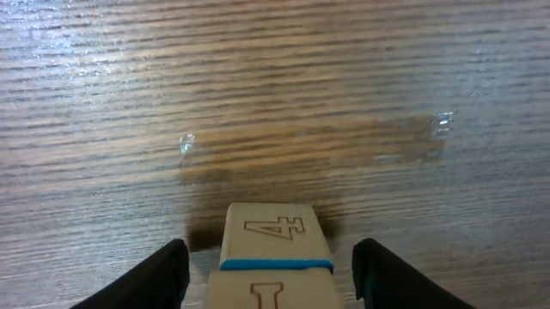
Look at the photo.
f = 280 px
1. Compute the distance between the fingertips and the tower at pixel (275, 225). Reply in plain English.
The tower at pixel (275, 225) is located 1.4 centimeters from the end effector's fingertips.
